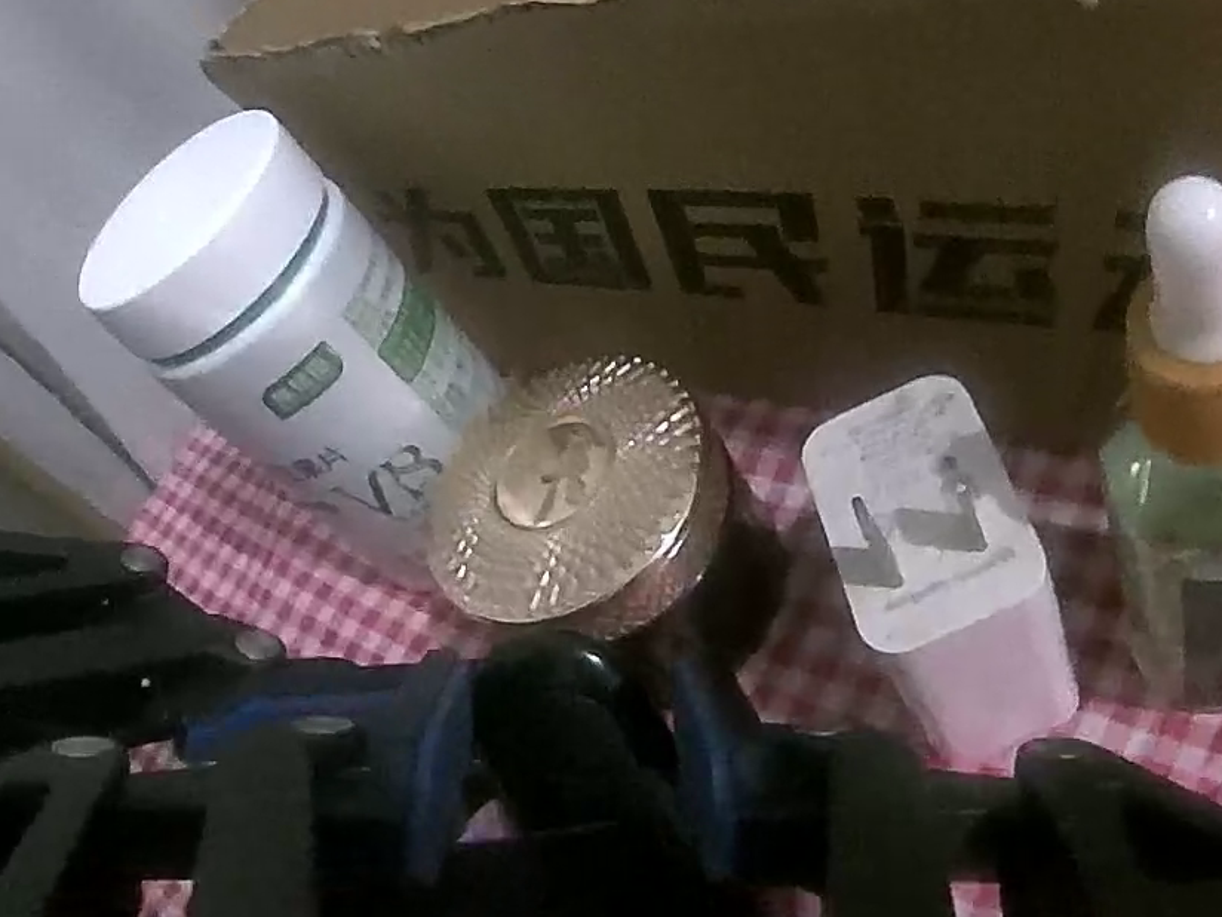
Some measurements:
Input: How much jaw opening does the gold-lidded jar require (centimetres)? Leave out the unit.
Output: 5.3
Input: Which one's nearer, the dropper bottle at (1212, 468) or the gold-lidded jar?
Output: dropper bottle
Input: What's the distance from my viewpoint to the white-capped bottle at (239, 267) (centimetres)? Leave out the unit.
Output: 18.2
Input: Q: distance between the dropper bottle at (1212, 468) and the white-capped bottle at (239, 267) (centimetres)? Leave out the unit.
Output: 15.1
